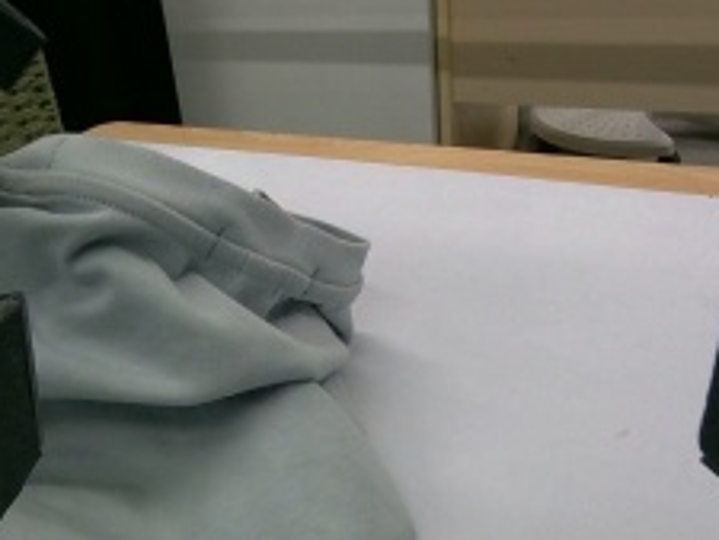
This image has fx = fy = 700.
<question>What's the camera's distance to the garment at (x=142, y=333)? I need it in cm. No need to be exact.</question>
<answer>23 cm</answer>
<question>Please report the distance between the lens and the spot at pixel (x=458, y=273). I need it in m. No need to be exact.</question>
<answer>0.37 m</answer>
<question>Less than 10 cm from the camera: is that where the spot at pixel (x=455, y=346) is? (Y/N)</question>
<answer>N</answer>
